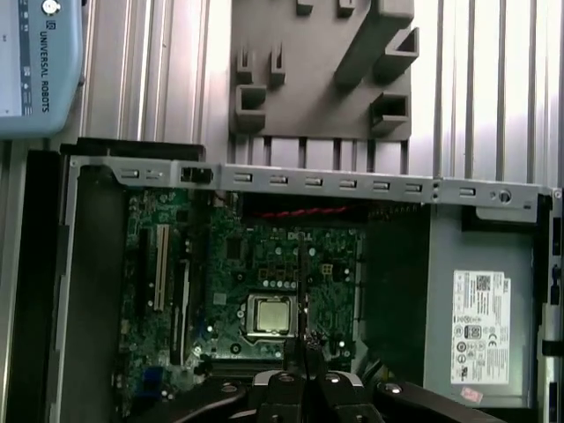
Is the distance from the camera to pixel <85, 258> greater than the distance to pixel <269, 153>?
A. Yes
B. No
B.
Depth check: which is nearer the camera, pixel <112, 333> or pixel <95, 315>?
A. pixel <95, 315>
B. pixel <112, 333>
A.
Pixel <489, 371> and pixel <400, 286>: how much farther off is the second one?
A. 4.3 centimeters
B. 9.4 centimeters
A.
